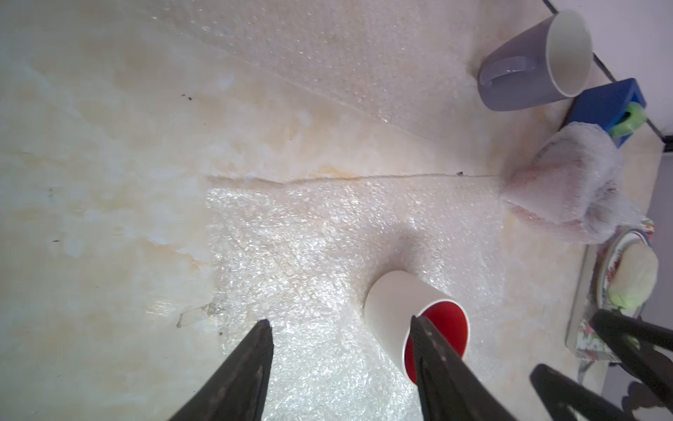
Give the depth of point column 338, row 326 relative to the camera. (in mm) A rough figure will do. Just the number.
272
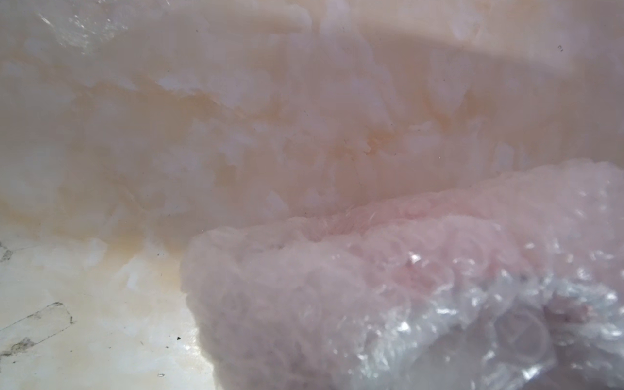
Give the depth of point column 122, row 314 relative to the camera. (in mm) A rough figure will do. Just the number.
146
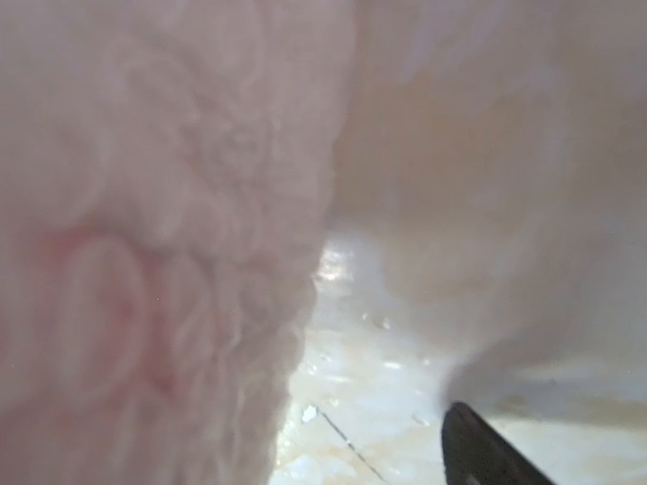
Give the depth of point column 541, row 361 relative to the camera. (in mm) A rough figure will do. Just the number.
98
